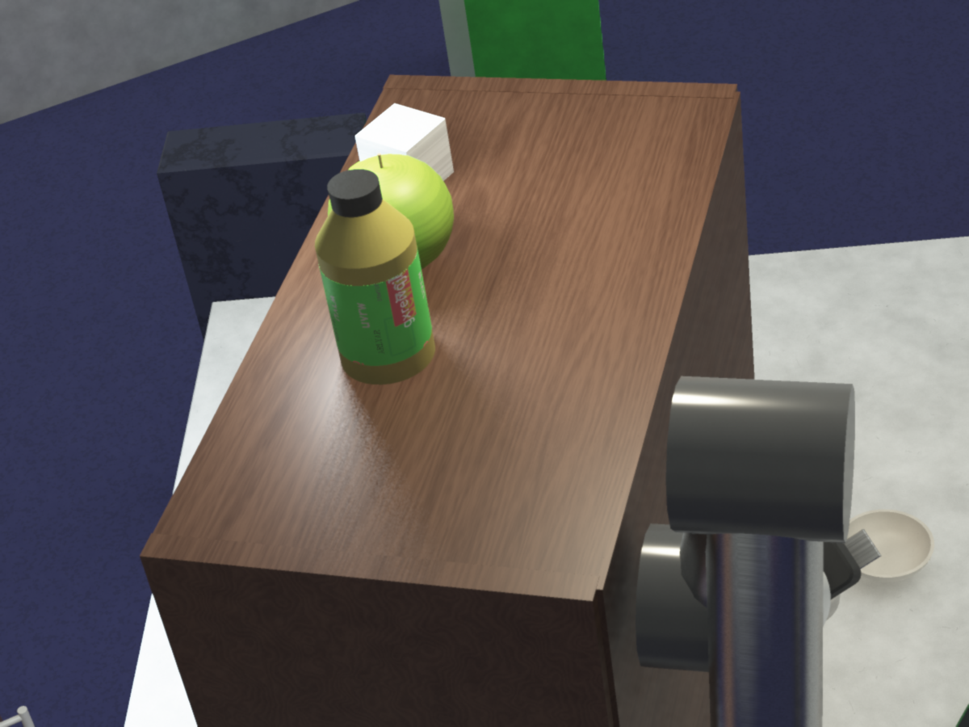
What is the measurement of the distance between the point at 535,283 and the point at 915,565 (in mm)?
600

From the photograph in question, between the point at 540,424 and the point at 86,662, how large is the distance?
197.0 centimetres

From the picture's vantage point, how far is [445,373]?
118.2 cm

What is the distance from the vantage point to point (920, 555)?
5.541ft

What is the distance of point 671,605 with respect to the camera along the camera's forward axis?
1.039 m

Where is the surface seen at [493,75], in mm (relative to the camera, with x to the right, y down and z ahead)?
(18, -552, 3767)

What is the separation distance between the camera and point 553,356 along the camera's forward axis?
1.182 meters

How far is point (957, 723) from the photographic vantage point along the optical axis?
60.98 inches

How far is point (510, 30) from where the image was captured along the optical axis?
3703 mm

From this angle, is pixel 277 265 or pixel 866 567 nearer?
pixel 866 567

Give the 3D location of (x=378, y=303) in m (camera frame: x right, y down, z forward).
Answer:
(-0.062, -0.035, 1.142)

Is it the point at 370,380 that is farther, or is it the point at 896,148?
the point at 896,148

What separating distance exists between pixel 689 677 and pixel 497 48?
2.536m

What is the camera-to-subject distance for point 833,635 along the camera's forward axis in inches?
64.68

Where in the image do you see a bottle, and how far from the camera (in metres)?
[373, 283], 1.133 metres

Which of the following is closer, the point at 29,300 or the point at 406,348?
the point at 406,348

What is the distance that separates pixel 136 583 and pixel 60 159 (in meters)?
1.289

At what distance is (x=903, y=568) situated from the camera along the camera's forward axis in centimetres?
168.5
